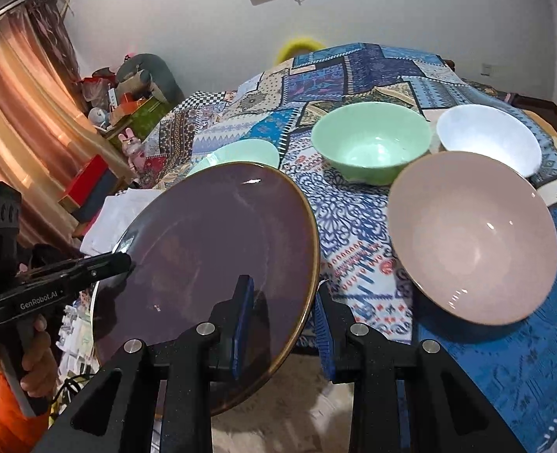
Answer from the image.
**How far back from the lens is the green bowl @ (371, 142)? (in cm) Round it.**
29cm

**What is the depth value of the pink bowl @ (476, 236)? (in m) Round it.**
0.16m

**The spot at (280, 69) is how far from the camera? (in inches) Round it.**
28in

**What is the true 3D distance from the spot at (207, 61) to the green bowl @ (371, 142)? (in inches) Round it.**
61in

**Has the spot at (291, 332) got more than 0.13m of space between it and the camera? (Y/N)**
N

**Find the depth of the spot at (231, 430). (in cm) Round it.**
13cm

